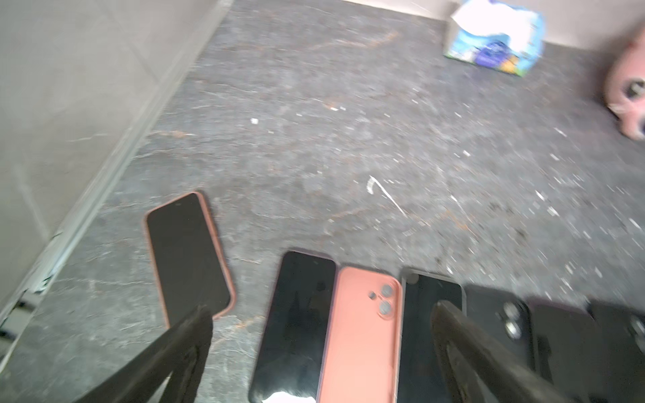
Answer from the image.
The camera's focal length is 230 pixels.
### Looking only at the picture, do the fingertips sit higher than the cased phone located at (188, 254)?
no

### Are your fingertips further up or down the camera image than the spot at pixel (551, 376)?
up

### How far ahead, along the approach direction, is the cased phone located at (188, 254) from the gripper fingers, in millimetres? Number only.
152

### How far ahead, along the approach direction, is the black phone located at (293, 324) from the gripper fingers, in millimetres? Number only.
101

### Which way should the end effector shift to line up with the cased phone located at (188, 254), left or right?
left

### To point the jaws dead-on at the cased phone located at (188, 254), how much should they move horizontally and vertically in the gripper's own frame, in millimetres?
158 left and 98 down

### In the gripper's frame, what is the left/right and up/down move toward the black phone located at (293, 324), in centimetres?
3.0 left and 14.9 down

